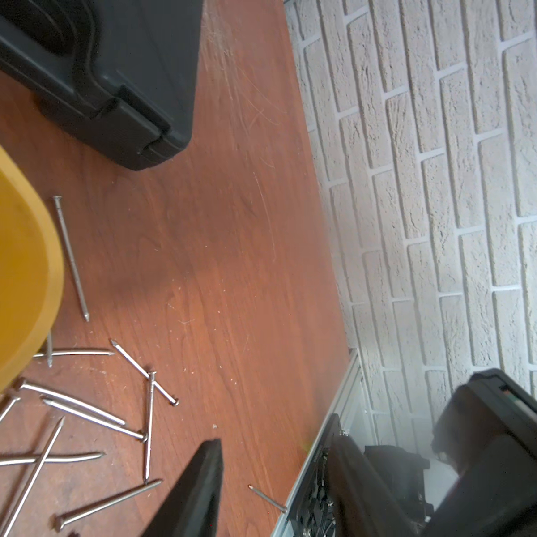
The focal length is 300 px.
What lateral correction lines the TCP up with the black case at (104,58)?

9.0 cm left

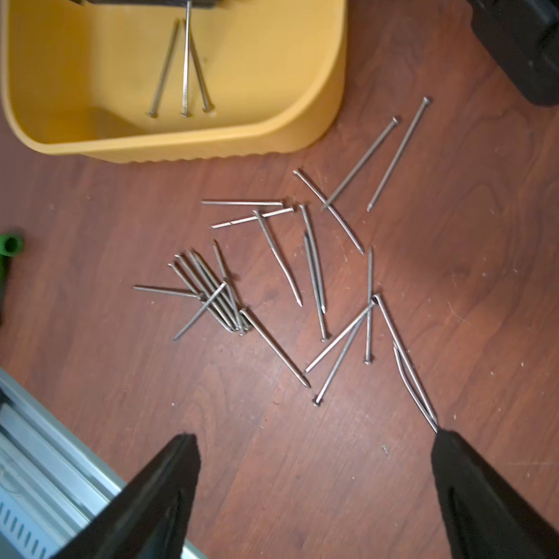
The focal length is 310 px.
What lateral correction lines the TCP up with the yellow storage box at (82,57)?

19.7 cm left

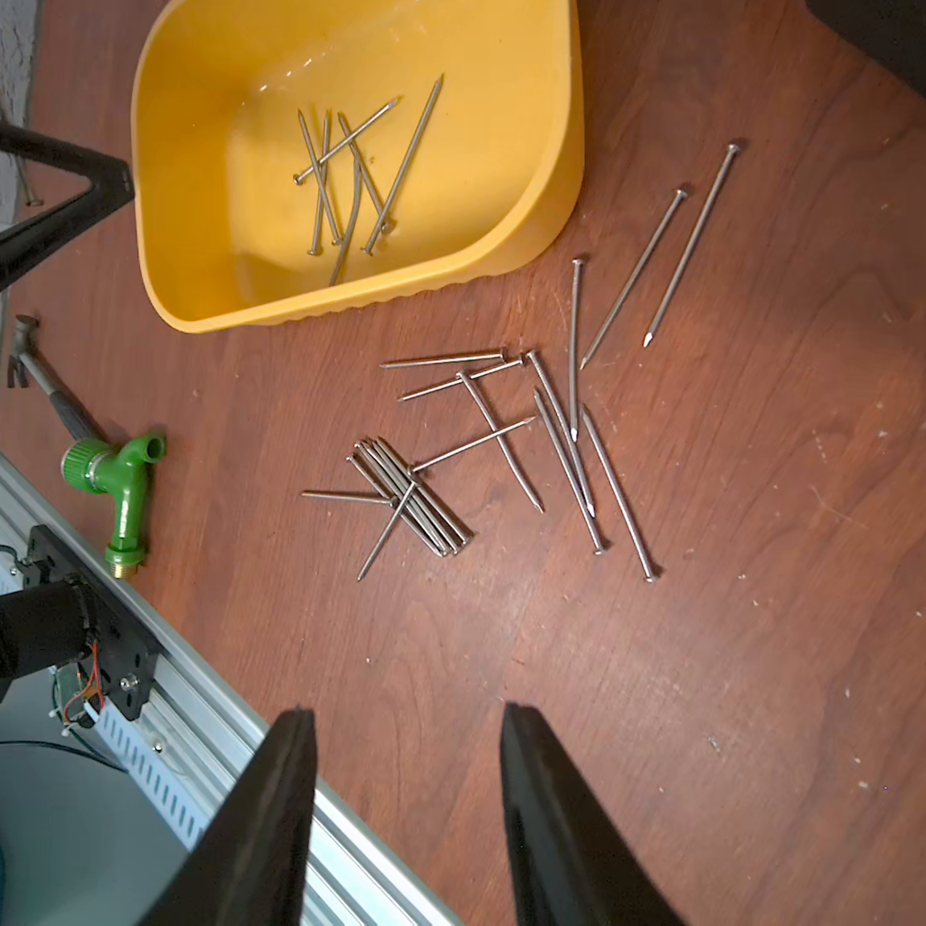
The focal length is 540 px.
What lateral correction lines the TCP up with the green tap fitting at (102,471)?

23.5 cm left

